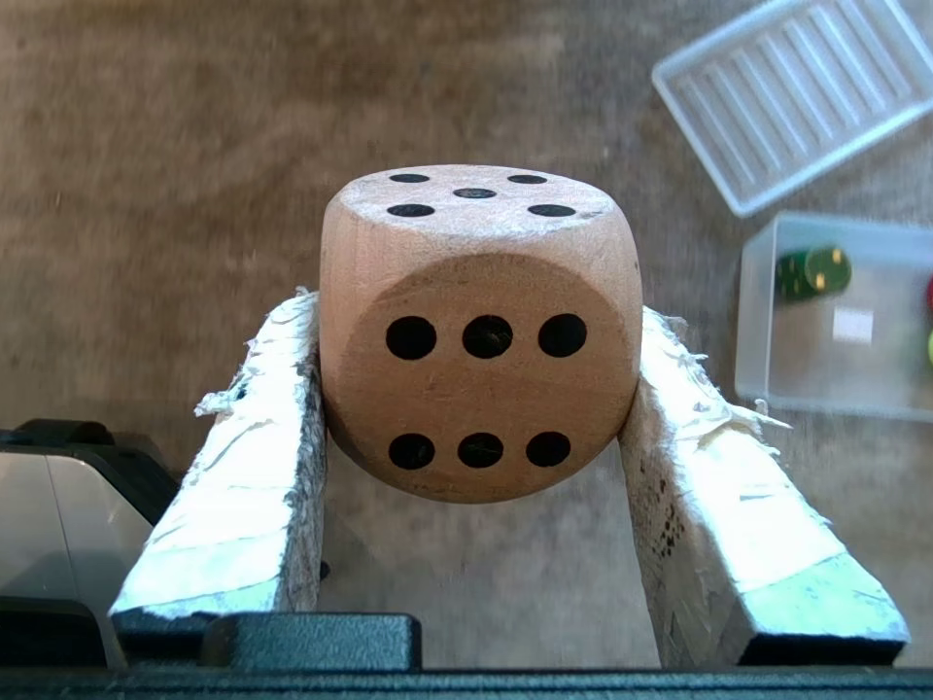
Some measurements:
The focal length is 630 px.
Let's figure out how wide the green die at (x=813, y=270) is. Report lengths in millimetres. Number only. 46
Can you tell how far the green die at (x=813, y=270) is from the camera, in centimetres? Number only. 60.7
